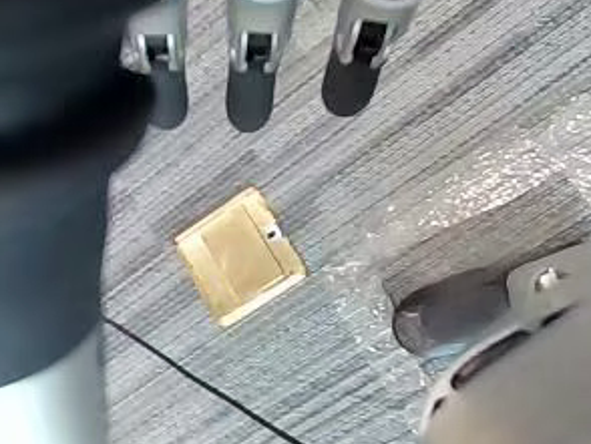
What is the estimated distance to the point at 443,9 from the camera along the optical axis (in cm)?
61.1

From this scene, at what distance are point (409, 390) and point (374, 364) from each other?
4.0cm

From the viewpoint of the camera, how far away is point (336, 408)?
625mm

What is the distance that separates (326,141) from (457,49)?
0.155m

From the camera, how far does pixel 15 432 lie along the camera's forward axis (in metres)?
0.059

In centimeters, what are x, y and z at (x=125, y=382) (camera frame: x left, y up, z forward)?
(19.4, -18.3, 68.0)

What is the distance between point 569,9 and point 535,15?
0.029 meters

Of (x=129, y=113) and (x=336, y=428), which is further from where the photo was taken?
(x=336, y=428)

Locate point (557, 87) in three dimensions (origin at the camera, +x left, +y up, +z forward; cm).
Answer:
(-24.3, 12.7, 58.7)

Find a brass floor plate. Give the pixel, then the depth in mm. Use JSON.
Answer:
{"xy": [242, 256], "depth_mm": 648}

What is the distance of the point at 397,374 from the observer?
2.008 ft

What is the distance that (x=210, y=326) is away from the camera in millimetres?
658

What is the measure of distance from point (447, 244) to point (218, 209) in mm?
240

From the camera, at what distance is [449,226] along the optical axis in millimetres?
604

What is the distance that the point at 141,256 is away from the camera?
67.9cm

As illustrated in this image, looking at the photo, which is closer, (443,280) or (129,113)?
(129,113)

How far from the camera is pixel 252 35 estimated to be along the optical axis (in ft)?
0.439

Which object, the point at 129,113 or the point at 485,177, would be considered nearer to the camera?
the point at 129,113
